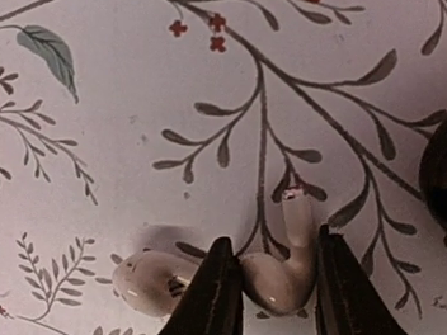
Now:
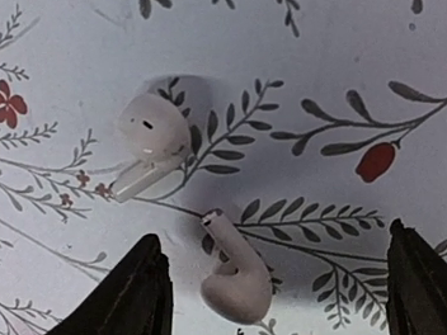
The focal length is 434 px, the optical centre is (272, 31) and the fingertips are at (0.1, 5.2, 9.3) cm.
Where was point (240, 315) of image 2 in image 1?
out of view
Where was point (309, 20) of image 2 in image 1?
[102, 191]
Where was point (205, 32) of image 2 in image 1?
[35, 199]
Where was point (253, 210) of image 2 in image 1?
[99, 333]
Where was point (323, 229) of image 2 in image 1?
out of view
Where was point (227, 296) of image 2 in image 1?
out of view
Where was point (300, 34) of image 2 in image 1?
[98, 203]
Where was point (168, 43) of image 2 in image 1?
[15, 206]
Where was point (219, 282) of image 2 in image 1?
out of view
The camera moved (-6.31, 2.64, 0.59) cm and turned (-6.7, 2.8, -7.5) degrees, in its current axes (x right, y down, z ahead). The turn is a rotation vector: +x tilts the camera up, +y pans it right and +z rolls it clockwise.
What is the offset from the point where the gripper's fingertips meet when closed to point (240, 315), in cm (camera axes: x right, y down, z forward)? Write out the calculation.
Same point in image 1: out of view, so can't triangulate
Depth by eye ≈ 9.3 cm
Right of the camera ≈ -0.8 cm
Down from the camera ≈ 7.1 cm
Offset = (right, down, depth) - fingertips = (-0.8, 7.1, 9.3) - (0.1, 5.2, 9.3) = (-0.9, 1.9, 0.0) cm
Between the fingers? maybe
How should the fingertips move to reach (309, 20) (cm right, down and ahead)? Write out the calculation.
Same point in image 1: (102, 191)
Lens distortion: too large to triangulate
Depth by eye ≈ 9.9 cm
Right of the camera = (x - centre x) * depth / focal length = (309 - 272) * 9.9 / 434 = 0.8 cm
Down from the camera = (y - centre y) * depth / focal length = (20 - 31) * 9.9 / 434 = -0.3 cm
Offset = (right, down, depth) - fingertips = (0.8, -0.3, 9.9) - (0.1, 5.2, 9.3) = (0.7, -5.5, 0.6) cm
Between the fingers? no
